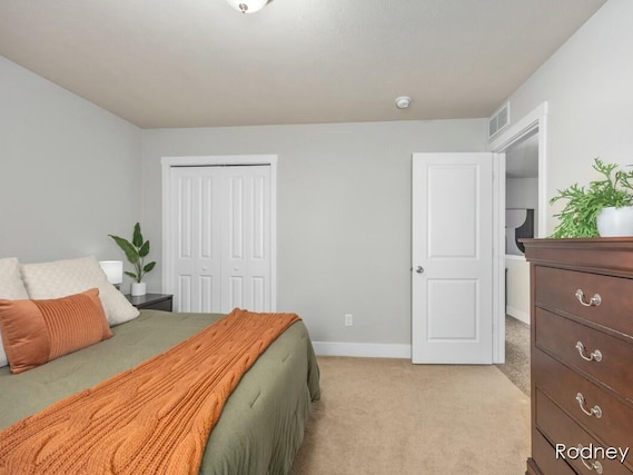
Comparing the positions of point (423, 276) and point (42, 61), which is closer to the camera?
point (42, 61)

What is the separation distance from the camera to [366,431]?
200 cm

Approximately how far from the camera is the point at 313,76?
238cm

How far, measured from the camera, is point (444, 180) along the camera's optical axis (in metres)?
3.08

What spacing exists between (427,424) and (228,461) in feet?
5.35

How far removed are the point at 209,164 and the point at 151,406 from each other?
2.97 metres

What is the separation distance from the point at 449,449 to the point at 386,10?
2.50 m

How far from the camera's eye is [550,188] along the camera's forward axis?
2.02 m

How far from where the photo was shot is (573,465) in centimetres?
109

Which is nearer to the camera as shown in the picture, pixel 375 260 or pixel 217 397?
pixel 217 397

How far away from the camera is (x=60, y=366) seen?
1.50 meters

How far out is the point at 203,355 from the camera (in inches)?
61.4

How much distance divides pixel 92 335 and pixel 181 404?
3.39 ft

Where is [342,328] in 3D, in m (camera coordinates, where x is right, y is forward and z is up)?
(0.28, 3.38, -0.98)

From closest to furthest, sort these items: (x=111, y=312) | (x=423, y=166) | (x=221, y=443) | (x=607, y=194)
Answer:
(x=221, y=443) < (x=607, y=194) < (x=111, y=312) < (x=423, y=166)

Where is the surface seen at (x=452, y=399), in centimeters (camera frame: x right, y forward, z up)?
(105, 238, -125)

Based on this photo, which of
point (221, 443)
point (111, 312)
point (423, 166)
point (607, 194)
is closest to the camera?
point (221, 443)

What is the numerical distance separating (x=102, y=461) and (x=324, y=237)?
8.93ft

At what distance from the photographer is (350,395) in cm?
246

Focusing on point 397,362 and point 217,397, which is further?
point 397,362

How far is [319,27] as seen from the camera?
71.4 inches

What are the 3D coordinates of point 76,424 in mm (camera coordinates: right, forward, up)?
(-726, 984, -567)

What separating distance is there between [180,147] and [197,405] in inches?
127
